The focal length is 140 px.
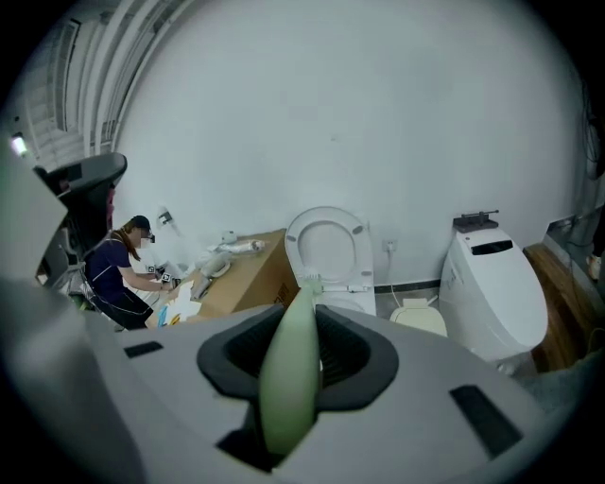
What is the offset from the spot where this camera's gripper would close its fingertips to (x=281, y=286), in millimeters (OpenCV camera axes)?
(-110, 211, 642)

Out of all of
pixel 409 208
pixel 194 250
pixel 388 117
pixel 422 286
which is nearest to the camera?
pixel 388 117

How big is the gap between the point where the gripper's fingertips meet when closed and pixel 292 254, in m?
0.530

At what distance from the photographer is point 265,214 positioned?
84.6 cm

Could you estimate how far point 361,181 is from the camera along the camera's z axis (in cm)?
61.1

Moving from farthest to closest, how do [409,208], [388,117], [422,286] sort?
1. [422,286]
2. [409,208]
3. [388,117]

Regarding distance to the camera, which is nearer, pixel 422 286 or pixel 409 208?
pixel 409 208

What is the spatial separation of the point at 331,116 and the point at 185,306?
3.519 feet

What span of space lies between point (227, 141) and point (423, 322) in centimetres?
124.7

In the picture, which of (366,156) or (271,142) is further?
(271,142)

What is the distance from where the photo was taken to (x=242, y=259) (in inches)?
28.87

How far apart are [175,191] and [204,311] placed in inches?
44.61

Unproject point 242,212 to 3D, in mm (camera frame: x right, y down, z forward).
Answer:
(-395, -171, 886)

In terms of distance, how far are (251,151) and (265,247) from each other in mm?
521

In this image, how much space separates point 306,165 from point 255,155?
0.930 feet

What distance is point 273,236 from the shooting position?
2.736 ft

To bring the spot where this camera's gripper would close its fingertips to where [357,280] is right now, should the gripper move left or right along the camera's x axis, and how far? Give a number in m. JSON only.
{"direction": "right", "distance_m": 0.250}

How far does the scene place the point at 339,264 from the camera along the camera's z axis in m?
0.596

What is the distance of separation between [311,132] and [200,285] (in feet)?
2.912

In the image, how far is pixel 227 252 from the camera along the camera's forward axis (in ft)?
2.383

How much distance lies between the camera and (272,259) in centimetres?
71.5

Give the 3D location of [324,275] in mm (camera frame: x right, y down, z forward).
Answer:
(102, 173, 649)

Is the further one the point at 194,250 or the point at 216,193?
the point at 194,250

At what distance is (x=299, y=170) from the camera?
2.168ft

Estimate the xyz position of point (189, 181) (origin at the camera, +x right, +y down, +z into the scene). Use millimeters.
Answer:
(-865, -431, 881)

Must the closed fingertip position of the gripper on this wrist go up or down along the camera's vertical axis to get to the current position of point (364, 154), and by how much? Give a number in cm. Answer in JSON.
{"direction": "up", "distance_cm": 41.9}

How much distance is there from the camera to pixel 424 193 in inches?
21.17
